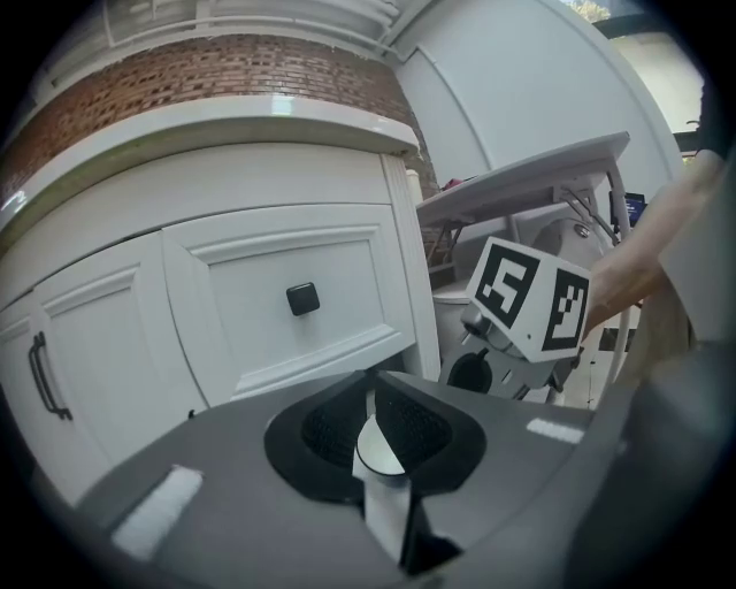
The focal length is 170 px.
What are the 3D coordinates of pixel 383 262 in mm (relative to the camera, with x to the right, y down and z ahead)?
(20, -41, 237)

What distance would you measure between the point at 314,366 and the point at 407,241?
0.216m

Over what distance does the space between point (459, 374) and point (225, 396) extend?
9.98 inches

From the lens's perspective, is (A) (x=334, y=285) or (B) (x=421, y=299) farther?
(B) (x=421, y=299)

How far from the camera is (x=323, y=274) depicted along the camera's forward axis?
19.9 centimetres

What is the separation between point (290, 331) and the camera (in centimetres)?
18.1

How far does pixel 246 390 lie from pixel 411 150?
1.313 feet

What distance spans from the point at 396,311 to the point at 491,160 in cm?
104.8

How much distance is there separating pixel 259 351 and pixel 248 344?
0.013 m

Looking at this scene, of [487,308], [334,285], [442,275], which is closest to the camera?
[487,308]

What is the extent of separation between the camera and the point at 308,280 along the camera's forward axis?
0.190m

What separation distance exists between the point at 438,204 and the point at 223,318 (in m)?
0.571

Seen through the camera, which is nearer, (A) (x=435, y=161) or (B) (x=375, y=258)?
(B) (x=375, y=258)

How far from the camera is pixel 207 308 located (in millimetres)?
136

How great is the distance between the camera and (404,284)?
25.3 cm

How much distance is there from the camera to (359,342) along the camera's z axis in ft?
0.716

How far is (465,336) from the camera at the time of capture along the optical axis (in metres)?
0.164

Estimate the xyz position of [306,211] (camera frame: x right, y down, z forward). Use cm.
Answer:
(-7.3, -9.5, 18.4)

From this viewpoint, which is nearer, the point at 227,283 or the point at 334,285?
the point at 227,283

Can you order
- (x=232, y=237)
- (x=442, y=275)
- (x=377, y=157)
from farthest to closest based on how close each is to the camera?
1. (x=442, y=275)
2. (x=377, y=157)
3. (x=232, y=237)

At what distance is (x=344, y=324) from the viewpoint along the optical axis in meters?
0.213

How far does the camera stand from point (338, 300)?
20.9cm

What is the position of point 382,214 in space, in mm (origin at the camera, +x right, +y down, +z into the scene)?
(19, -112, 235)
